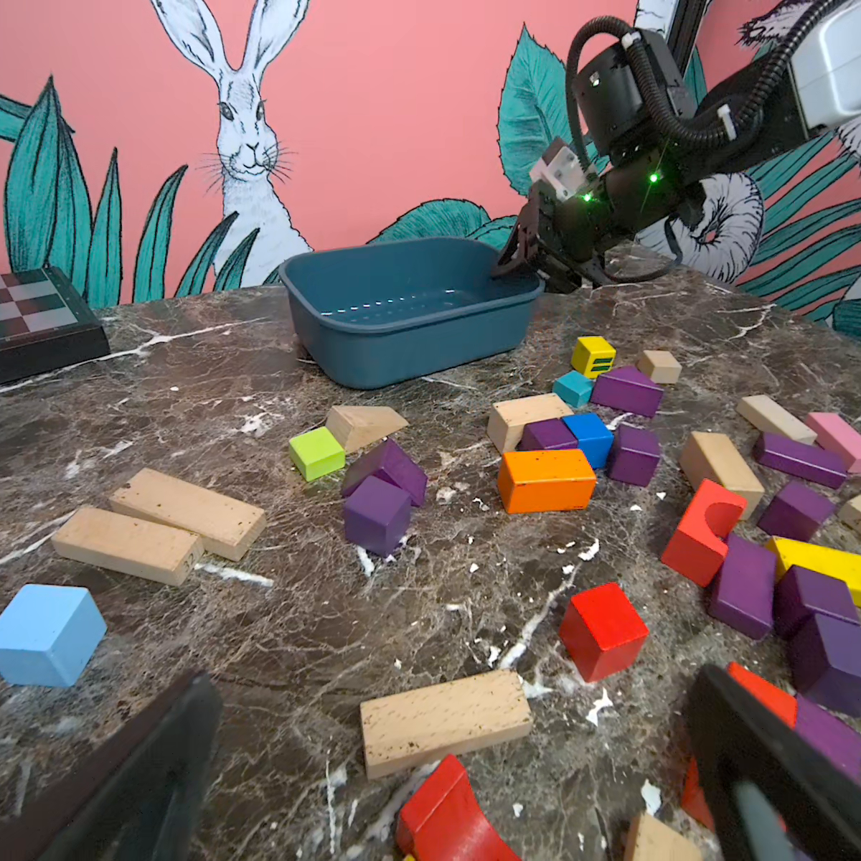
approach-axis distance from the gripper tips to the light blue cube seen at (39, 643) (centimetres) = 7.9
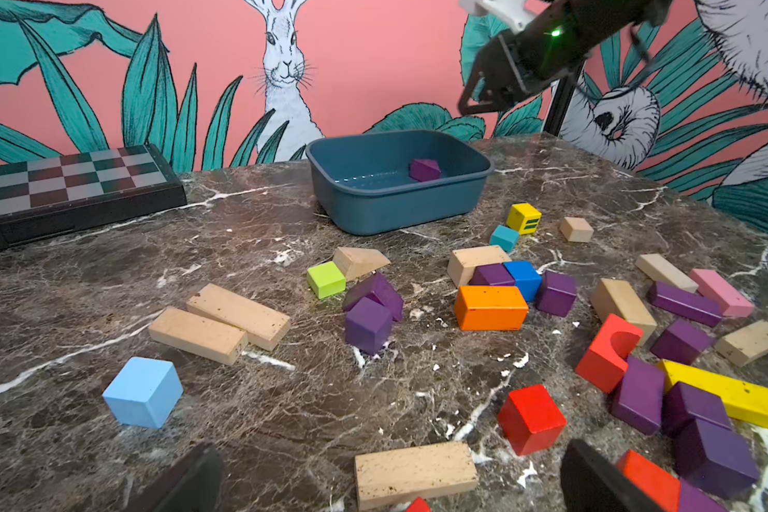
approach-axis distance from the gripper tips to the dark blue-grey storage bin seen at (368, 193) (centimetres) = 31.9
